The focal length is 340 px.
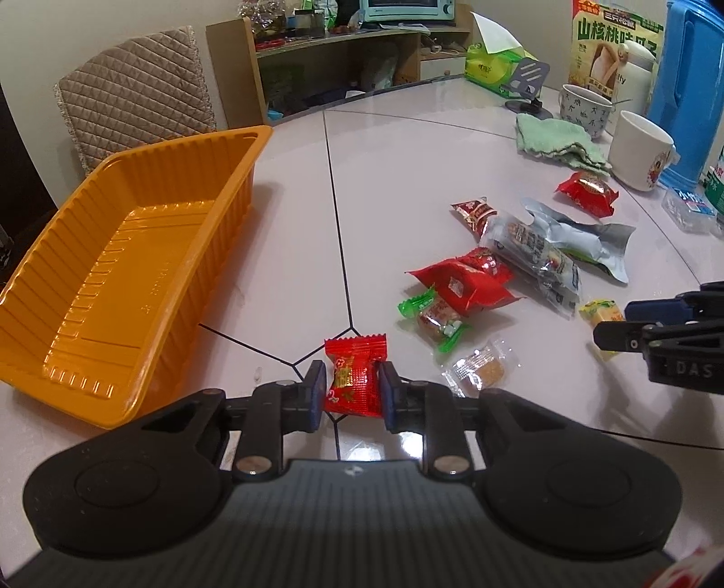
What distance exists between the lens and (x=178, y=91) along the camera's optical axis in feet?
2.44

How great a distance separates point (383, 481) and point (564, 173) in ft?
1.33

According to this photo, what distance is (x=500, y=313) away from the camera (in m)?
0.21

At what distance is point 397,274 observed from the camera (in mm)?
240

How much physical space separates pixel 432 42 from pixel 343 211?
1.17 m

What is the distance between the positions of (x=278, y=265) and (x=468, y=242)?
0.15m

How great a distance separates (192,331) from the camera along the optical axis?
205 millimetres

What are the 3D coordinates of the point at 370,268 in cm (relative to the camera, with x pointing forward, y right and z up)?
(24.6, 1.3, 1.3)

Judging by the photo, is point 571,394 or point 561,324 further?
point 561,324

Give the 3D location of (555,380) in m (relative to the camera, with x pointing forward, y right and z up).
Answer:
(0.176, 0.126, -0.059)

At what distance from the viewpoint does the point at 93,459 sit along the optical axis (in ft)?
0.16

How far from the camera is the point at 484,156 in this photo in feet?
1.15

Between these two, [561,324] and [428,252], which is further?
[428,252]

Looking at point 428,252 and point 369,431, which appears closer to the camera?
point 369,431

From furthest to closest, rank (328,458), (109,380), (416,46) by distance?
(416,46)
(109,380)
(328,458)

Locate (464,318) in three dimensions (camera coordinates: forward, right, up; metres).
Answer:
(0.209, 0.071, -0.021)

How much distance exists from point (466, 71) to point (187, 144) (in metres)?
0.57

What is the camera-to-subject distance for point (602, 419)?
15.4 centimetres

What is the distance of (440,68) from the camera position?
3.400 feet

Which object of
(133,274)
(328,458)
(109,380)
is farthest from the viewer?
(133,274)

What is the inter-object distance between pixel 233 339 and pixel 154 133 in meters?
0.88

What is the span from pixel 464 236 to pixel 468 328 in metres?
0.09

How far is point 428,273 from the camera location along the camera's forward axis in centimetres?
20.7
